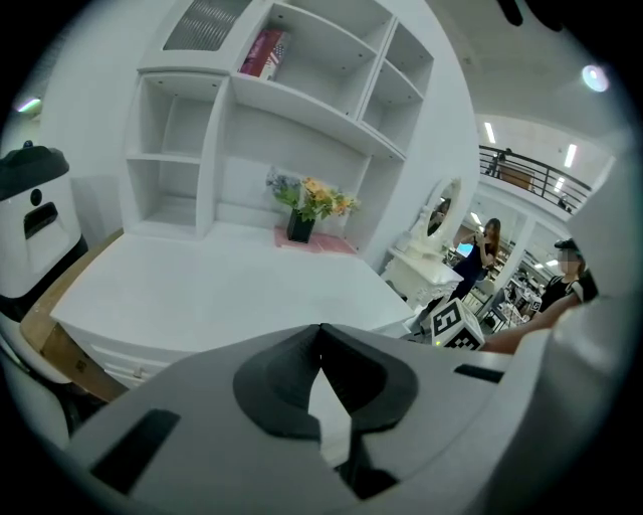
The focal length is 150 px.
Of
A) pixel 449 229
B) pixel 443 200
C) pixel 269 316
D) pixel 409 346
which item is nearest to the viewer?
pixel 409 346

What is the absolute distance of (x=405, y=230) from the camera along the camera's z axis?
3.809 ft

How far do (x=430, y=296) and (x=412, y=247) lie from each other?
41.2 centimetres

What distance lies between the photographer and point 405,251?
1168mm

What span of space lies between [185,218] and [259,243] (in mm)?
346

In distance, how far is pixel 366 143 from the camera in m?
0.549

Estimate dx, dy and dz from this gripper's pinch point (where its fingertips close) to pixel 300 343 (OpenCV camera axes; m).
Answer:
(-0.019, -0.002, -0.031)

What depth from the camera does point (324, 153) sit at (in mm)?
656

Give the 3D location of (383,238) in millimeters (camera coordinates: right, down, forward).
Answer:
(495, -115, 1124)

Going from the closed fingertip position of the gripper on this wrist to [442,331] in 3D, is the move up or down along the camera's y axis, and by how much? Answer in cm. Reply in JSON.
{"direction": "down", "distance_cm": 6.6}

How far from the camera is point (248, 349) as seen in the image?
0.066 metres

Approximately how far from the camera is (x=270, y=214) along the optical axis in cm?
70.1

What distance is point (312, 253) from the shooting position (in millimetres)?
635

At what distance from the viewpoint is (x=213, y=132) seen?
0.310 metres

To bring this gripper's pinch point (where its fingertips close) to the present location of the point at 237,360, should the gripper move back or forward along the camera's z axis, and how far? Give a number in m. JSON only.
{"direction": "back", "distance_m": 0.055}

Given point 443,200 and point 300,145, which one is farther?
point 443,200

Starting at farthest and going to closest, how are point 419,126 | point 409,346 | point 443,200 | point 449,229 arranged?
point 449,229 > point 443,200 > point 419,126 > point 409,346

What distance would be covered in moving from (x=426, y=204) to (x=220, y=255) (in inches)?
58.76

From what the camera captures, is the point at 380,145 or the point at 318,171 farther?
the point at 318,171

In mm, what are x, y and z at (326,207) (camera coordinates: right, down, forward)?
(22, -158, 506)

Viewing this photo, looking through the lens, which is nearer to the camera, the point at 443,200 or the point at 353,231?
the point at 353,231

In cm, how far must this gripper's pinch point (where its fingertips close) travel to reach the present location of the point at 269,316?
24.1

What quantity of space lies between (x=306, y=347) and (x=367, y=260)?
1160mm

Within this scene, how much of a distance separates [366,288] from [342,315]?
196 millimetres

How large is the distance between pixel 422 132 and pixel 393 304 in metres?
1.127

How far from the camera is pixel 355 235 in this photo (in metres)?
0.823

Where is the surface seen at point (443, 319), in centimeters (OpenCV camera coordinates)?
(20.1, 10.6, 19.4)
